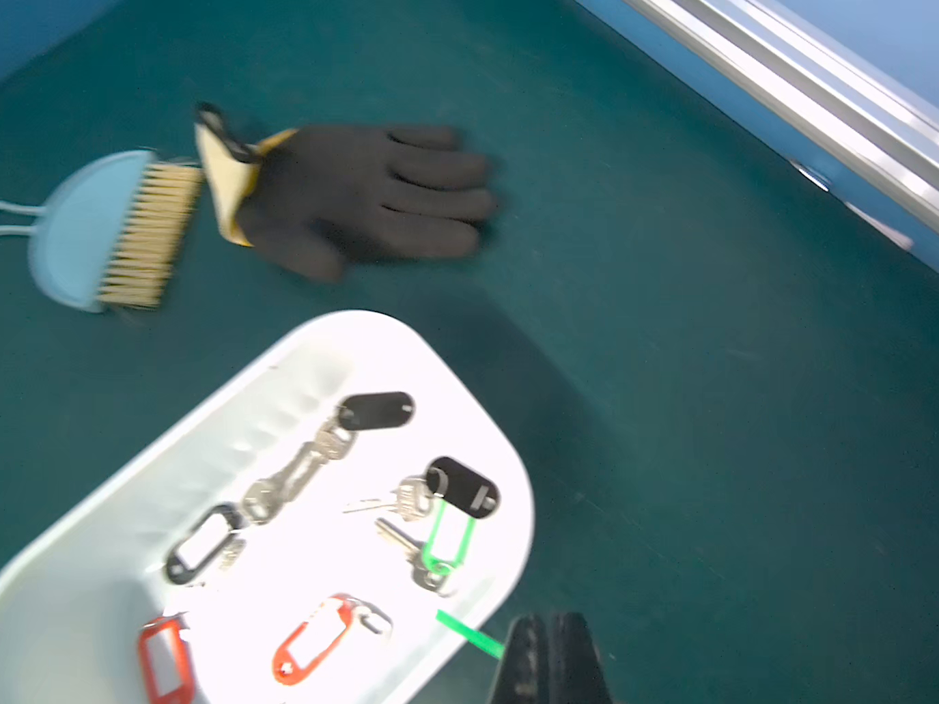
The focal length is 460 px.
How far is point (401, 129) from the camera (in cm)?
34.6
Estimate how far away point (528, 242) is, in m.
0.332
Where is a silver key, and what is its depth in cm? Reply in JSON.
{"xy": [412, 499], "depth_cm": 27.8}
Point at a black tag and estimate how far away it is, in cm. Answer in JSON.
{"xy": [371, 411], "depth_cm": 28.3}
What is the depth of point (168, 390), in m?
0.307
